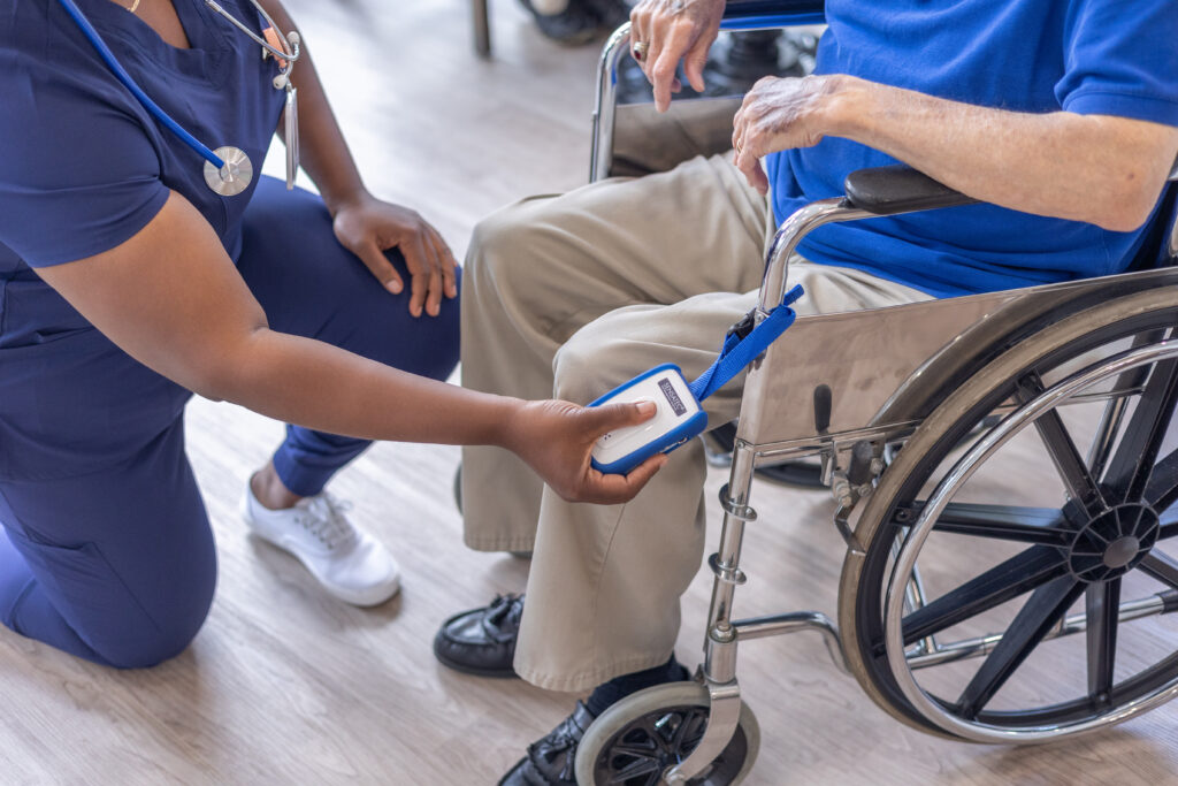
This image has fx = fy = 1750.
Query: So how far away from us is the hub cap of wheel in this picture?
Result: Around 6.1 ft
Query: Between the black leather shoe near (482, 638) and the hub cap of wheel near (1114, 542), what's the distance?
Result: Around 2.6 ft
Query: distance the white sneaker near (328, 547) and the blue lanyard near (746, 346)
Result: Around 2.7 ft
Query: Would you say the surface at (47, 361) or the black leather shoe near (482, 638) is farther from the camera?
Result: The black leather shoe near (482, 638)
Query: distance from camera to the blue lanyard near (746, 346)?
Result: Around 5.6 ft
